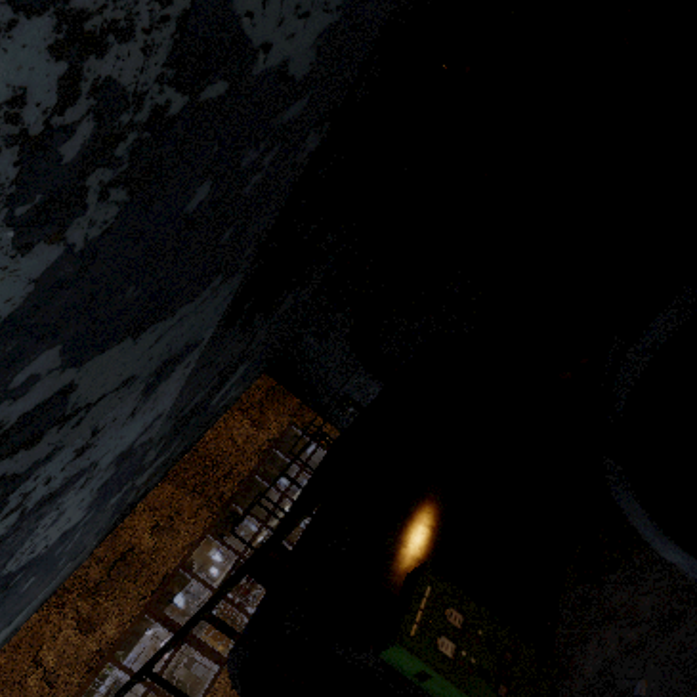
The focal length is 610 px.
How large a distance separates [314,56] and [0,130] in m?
3.21

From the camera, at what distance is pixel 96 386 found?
6342 mm

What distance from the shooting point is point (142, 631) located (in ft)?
143

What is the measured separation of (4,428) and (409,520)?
6297mm

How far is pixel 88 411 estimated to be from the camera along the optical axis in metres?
6.70

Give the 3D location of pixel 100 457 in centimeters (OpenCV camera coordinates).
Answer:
(-343, 158, 866)

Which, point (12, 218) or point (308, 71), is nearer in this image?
point (12, 218)

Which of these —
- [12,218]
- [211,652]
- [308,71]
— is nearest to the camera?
[12,218]

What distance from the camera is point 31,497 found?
7.04 metres

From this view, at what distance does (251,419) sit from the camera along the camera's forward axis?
20.3 metres

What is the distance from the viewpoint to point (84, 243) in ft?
13.5

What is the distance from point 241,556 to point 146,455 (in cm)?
635

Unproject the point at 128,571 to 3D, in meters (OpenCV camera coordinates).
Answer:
(-5.45, 5.68, 15.21)

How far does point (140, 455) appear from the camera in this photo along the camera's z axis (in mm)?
11409

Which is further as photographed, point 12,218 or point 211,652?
point 211,652

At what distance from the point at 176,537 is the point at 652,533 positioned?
45.8 ft

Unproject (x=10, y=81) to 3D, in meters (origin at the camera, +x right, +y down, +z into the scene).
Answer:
(-1.35, -1.05, 2.67)

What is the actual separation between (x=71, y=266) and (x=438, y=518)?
7308 millimetres

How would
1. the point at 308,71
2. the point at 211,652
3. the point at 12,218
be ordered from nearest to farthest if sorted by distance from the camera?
the point at 12,218, the point at 308,71, the point at 211,652

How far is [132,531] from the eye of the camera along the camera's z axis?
627 inches

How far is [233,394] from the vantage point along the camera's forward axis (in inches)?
718

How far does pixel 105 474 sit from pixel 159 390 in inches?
77.4
